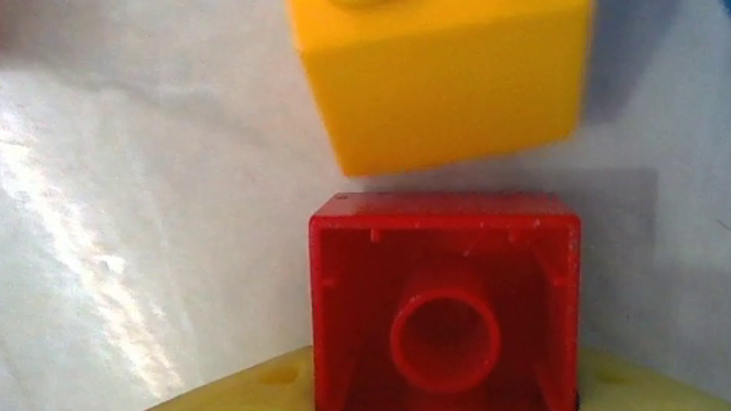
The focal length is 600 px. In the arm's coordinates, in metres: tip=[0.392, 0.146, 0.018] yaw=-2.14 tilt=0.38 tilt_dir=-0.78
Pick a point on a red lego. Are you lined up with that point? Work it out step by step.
Red lego: pixel (445, 355)
Where the gripper would land: (444, 382)
Error right in the image: about -0.002 m
Error up in the image: about 0.012 m
Image right, in the arm's axes = (cos(yaw), sin(yaw)) = (cos(-2.14), sin(-2.14)) = (-0.539, -0.842)
Image up, in the arm's axes = (-sin(yaw), cos(yaw)) = (0.842, -0.539)
Move = error right * image right + error up * image up = -0.002 * (-0.539, -0.842) + 0.012 * (0.842, -0.539) = (0.011, -0.005) m
New position = tip + move = (0.392, 0.146) + (0.011, -0.005) = (0.403, 0.141) m
Distance to move = sqrt(0.011^2 + (-0.005)^2) = 0.012 m
Lined up (within 0.02 m)? 0.012 < 0.02, so yes
